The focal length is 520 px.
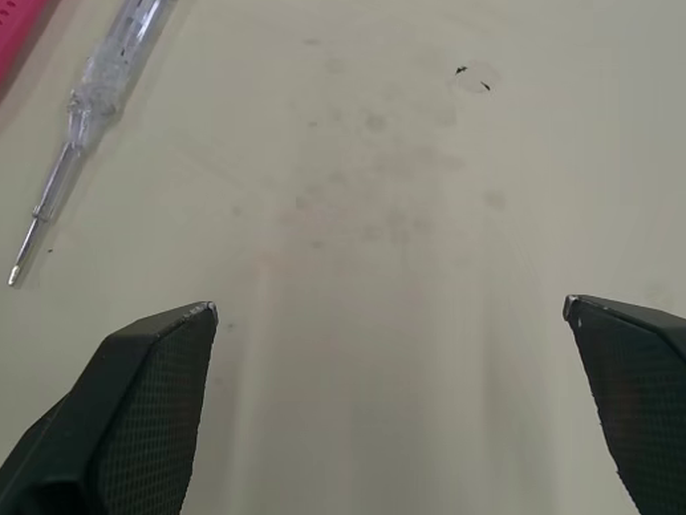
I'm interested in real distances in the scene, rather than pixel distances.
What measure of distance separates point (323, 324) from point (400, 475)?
4.7cm

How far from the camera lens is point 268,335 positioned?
0.496 feet

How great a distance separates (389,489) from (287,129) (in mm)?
119

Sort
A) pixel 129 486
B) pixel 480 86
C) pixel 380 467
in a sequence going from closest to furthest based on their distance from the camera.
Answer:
pixel 129 486 < pixel 380 467 < pixel 480 86

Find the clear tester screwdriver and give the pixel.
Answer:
(88, 105)

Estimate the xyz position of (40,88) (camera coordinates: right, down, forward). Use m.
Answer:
(-0.106, -0.059, 0.183)

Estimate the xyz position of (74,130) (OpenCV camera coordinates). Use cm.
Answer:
(-8.9, -4.2, 17.4)

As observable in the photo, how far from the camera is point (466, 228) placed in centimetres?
17.1

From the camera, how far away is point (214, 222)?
0.165 m

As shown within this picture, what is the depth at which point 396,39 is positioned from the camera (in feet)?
0.669

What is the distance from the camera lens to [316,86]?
0.192 m

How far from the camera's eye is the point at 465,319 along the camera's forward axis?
15.8 cm

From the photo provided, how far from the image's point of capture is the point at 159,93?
0.185 meters

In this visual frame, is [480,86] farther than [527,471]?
Yes

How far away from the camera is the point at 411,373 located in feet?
0.491

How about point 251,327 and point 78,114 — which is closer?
point 251,327

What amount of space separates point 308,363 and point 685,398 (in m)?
0.099

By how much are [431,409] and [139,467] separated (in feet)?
0.315
